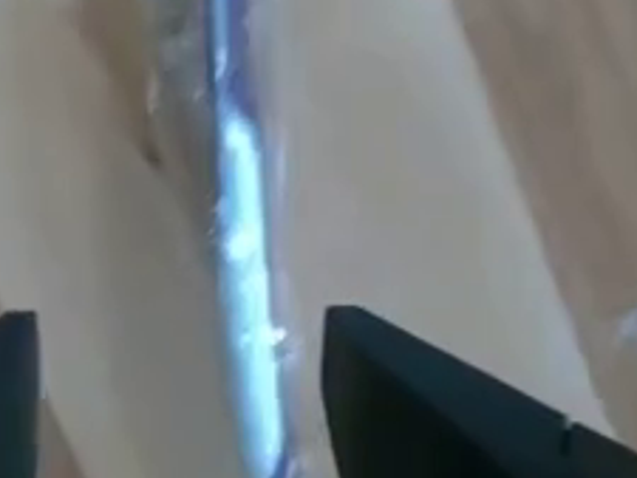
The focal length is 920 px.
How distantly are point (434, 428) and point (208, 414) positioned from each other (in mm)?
84

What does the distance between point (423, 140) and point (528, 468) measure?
84 mm

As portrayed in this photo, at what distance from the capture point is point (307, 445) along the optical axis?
0.533ft

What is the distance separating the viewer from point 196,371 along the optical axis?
0.513 ft

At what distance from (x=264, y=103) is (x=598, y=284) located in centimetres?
6.1

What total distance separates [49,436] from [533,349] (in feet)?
0.270

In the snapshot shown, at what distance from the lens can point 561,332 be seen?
0.162 m

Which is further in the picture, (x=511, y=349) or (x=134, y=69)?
(x=511, y=349)

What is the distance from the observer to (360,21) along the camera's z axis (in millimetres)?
143

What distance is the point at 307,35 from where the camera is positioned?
14.3cm

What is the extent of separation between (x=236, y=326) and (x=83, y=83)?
0.048 meters

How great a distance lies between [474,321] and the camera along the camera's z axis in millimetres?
159

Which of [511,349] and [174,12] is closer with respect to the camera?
[174,12]

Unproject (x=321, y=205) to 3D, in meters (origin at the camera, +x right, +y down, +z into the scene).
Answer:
(0.000, -0.006, 0.151)

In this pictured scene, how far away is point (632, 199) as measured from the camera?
0.157 m

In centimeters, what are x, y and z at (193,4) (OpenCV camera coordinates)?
(-1.9, -3.6, 13.9)

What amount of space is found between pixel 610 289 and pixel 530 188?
0.85 inches

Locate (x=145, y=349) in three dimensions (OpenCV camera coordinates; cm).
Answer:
(-2.9, 1.9, 15.4)

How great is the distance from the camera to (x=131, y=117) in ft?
0.468

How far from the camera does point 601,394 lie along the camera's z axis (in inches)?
6.53
